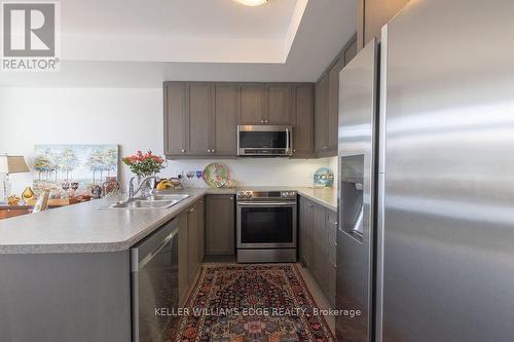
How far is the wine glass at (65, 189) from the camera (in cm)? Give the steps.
Edge pixels: (65, 181), (65, 197)
Actual span ≈ 21.1 cm
Apparent span = 197 - 181 = 16 px
Focal length ≈ 270 px
Distance = focal length * actual span / apparent span = 270 * 21.1 / 16 = 356.1 cm
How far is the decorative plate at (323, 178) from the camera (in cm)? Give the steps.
Edge pixels: (312, 177), (334, 177)
Actual span ≈ 29.7 cm
Apparent span = 334 - 312 = 22 px
Distance = focal length * actual span / apparent span = 270 * 29.7 / 22 = 364.5 cm
